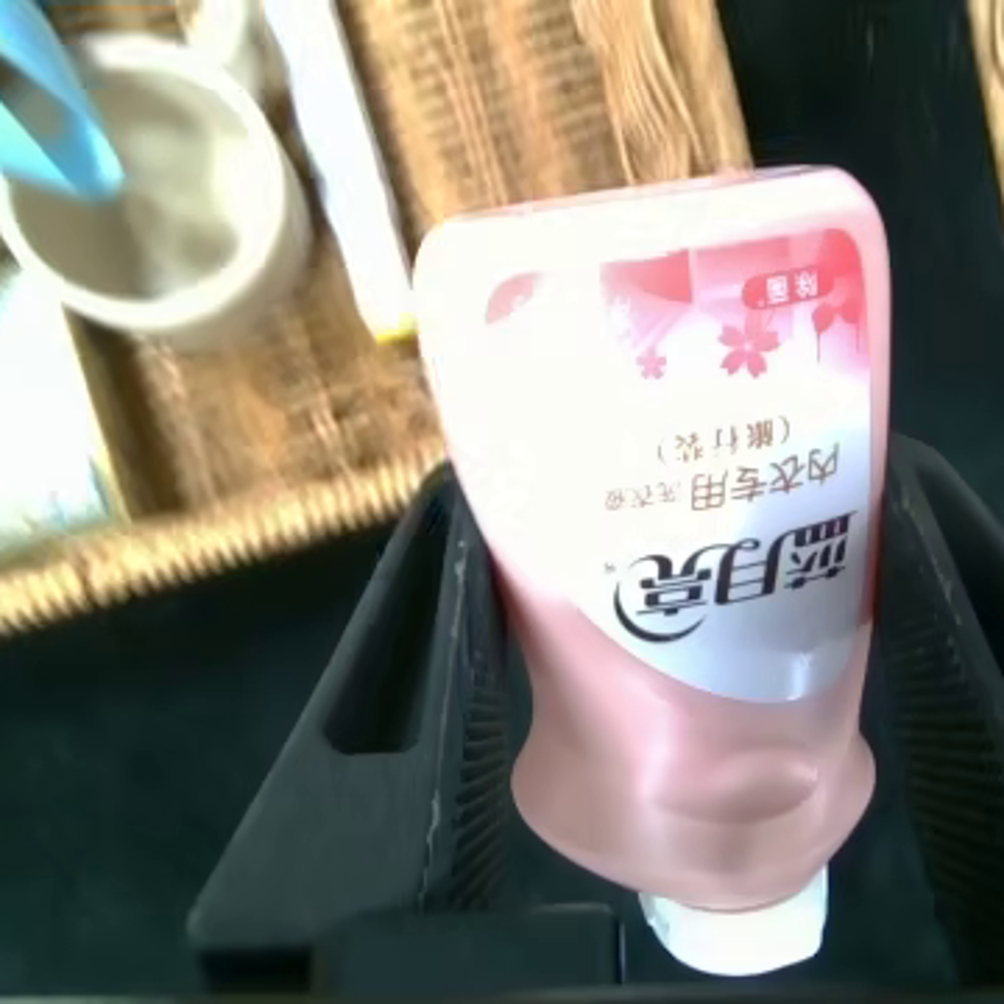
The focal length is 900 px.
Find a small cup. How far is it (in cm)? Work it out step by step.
Location: (171, 260)
Opposite edges: (79, 311), (244, 86)
Size in pixels = √((244 − 79)² + (311 − 86)²) = 279 px
Real size ≈ 5.6 cm
Depth = focal length × real size ÷ size in pixels = 900 × 5.6 ÷ 279 = 18.1 cm
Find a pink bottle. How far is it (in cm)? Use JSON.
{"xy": [656, 319], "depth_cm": 8.6}
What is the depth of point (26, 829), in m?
0.221
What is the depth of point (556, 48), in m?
0.229
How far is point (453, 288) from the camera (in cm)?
8.9
